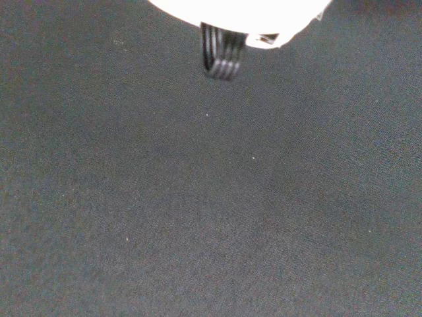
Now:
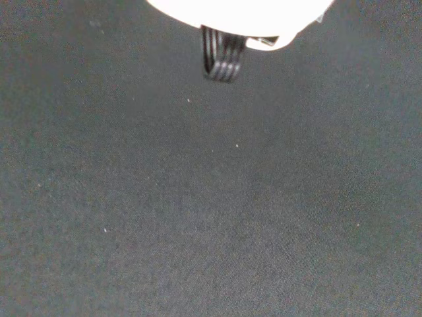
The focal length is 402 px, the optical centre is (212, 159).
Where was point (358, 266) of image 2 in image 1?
[370, 271]
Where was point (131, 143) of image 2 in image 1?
[151, 157]
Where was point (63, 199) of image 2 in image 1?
[86, 212]
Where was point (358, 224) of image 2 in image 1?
[369, 231]
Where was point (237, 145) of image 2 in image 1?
[252, 157]
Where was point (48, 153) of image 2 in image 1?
[71, 168]
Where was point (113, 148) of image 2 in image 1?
[133, 162]
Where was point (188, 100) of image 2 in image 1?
[207, 115]
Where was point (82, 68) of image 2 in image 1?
[103, 85]
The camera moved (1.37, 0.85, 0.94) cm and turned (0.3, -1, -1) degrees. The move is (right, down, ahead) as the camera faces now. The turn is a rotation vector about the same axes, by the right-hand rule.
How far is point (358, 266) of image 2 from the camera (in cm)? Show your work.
Same point in image 1: (370, 271)
Lens distortion: small
Corrected for the turn = (370, 271) rotated by (-0.3, 1, 1) degrees = (376, 277)
Disparity in x = 376 − 358 = 18 px
Pixels from centre = 376 − 212 = 164 px
Depth = (focal length × move right − pixels from centre × move ahead) ÷ disparity = (402 × 1.37 − 164 × 0.94) ÷ 18 = (550.74 − 154.16) ÷ 18 = 396.58 ÷ 18 = 22.0 cm
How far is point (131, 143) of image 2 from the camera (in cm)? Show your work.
Same point in image 1: (151, 157)
Lens distortion: small
Corrected for the turn = (151, 157) rotated by (-0.3, 1, 1) degrees = (158, 158)
Disparity in x = 158 − 131 = 27 px
Pixels from centre = 158 − 212 = -54 px
Depth = (focal length × move right − pixels from centre × move ahead) ÷ disparity = (402 × 1.37 − (-54) × 0.94) ÷ 27 = (550.74 − (-50.76)) ÷ 27 = 601.5 ÷ 27 = 22.3 cm
